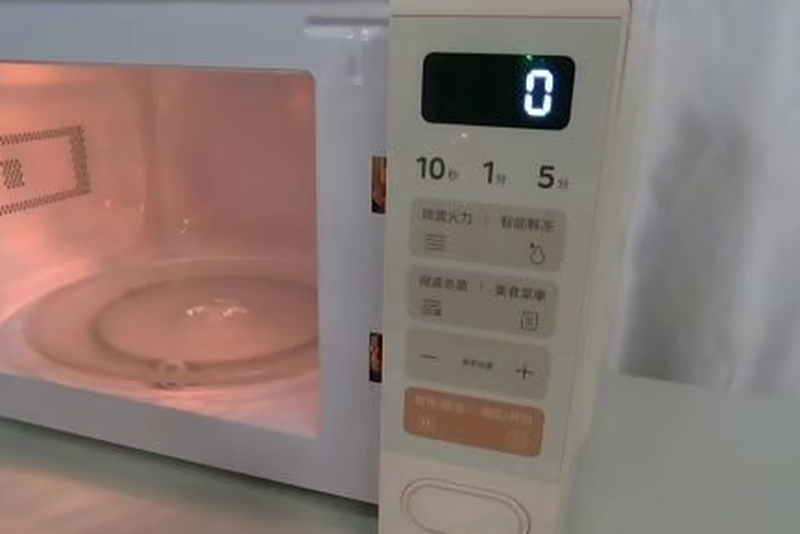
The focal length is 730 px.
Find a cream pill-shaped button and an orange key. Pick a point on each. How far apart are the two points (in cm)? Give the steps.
Cream pill-shaped button: pixel (468, 512), depth: about 32.5 cm
Orange key: pixel (475, 424), depth: about 30.6 cm
Gap across the image: about 4.1 cm
Depth gap = 32.5 - 30.6 = 1.9 cm
Total distance = sqrt(gap across the image^2 + depth gap^2) = sqrt(4.1^2 + 1.9^2) = 4.5 cm
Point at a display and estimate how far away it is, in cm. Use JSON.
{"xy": [497, 91], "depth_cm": 25.4}
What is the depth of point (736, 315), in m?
0.600
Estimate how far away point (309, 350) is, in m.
0.467
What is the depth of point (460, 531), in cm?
33.0
